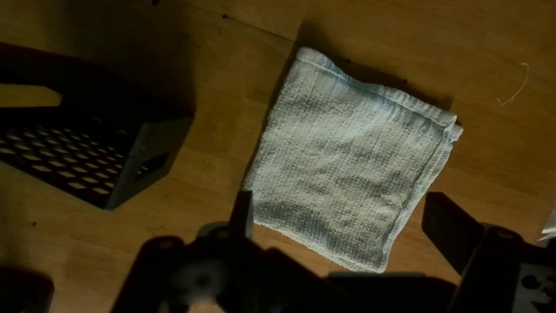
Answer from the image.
the basket at (163,138) depth estimate (centimeters) ... 29.6
measured depth of pixel (359,267) (centimeters) ... 38.5
the towel at (347,148) z-depth (centimeters) ... 35.9
